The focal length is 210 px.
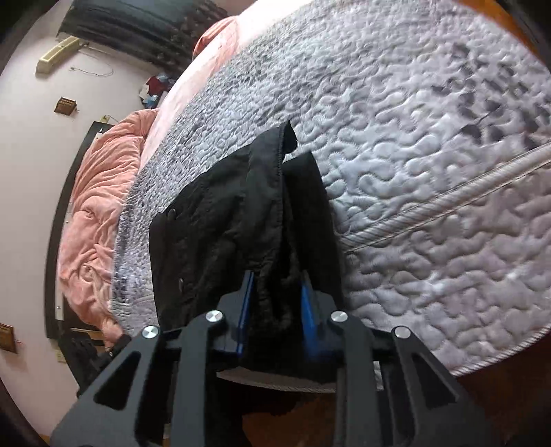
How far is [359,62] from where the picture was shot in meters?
0.186

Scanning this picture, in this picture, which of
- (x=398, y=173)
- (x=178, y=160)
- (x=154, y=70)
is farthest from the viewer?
(x=154, y=70)

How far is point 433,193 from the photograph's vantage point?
0.429 feet

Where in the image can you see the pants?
[219, 220]

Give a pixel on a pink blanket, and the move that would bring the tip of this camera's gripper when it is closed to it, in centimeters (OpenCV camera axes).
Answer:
[100, 193], offset (-91.1, -20.7, 66.7)

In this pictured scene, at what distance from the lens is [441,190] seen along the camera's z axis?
126 mm

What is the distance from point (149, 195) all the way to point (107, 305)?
1.641 ft

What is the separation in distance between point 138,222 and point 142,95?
221.9 centimetres

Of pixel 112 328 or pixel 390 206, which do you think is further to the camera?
pixel 112 328

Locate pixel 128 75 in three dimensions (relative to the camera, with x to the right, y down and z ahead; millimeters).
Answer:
(-2011, -2052, 1752)

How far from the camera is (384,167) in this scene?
6.43 inches

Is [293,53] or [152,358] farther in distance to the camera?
[293,53]

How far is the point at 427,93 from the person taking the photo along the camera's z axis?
132 mm

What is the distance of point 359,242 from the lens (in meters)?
0.165

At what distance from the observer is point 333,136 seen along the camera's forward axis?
20.3 centimetres

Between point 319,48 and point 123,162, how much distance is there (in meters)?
1.214

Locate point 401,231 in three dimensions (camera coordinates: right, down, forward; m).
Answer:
(0.096, 0.004, 0.144)

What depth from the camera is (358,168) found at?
0.181 meters

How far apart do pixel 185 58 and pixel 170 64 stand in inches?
9.37
